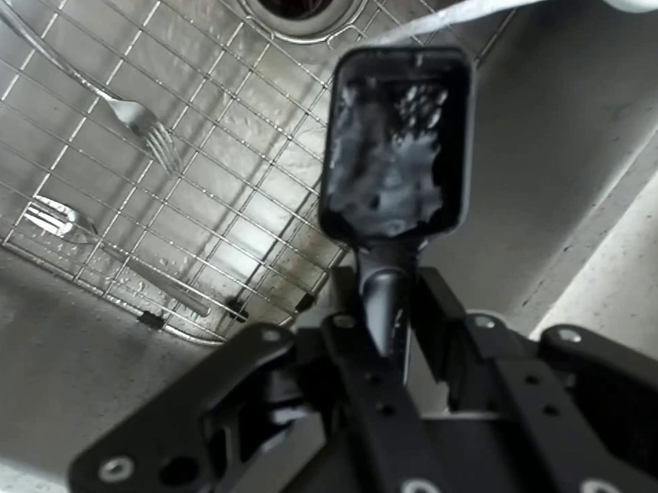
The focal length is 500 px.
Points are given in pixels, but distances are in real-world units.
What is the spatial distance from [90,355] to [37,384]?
0.066 meters

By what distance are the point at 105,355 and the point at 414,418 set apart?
1.178 ft

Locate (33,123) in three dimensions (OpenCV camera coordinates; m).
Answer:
(-0.233, -0.097, 0.382)

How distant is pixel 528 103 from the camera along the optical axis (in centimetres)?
41.1

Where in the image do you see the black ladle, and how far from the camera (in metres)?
(394, 146), 0.143 metres

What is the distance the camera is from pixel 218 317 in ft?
1.565

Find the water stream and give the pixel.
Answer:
(452,17)

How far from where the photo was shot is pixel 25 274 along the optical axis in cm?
39.8

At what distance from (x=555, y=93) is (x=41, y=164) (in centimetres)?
40.6

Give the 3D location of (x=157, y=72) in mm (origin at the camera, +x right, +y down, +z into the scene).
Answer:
(-141, -143, 405)

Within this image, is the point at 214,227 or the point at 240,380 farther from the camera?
the point at 214,227

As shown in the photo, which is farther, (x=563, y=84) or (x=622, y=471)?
(x=563, y=84)

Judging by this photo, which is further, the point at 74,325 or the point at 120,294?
the point at 120,294

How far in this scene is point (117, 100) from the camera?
39.5 centimetres

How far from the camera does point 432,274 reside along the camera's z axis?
0.533 feet

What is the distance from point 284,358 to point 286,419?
1.8 cm

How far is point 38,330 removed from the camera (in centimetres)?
35.7

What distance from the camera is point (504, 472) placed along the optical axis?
0.085m

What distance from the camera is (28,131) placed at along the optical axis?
38.6 centimetres
